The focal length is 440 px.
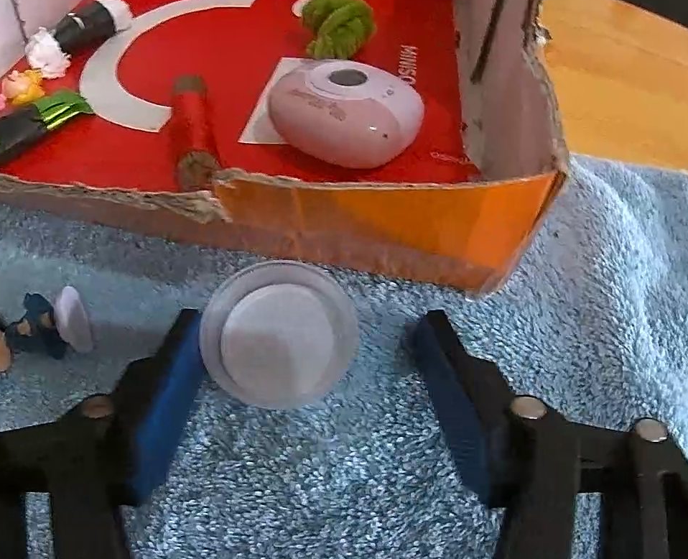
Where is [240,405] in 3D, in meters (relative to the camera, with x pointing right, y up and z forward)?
(-0.027, -0.035, 0.114)

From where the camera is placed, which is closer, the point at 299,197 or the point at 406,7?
the point at 299,197

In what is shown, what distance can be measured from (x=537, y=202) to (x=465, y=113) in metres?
0.094

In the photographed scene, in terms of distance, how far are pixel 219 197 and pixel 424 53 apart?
0.153 metres

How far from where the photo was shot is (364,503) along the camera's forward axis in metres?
0.103

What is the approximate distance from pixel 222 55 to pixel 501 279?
160 millimetres

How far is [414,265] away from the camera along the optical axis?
118 mm

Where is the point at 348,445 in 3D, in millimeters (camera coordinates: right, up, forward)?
(2, -43, 111)

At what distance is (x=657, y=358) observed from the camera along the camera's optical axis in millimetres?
120

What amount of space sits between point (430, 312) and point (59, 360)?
4.36 inches

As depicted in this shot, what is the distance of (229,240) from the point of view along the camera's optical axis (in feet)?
0.420

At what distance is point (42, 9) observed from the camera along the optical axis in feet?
0.630

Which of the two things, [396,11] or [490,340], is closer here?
[490,340]

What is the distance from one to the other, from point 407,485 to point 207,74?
0.589 ft

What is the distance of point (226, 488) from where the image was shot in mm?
103

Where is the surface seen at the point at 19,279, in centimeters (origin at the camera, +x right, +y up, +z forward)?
(-11.3, -0.4, 12.6)

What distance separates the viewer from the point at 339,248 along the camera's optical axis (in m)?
0.113

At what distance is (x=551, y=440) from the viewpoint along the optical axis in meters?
0.071

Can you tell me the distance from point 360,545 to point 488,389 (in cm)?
5.2

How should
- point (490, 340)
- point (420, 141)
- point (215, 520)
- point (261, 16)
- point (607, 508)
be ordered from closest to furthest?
point (607, 508)
point (215, 520)
point (490, 340)
point (420, 141)
point (261, 16)

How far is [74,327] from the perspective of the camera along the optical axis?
0.112m

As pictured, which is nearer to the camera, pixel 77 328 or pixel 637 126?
pixel 77 328

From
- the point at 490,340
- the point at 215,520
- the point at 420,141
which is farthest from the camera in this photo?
the point at 420,141
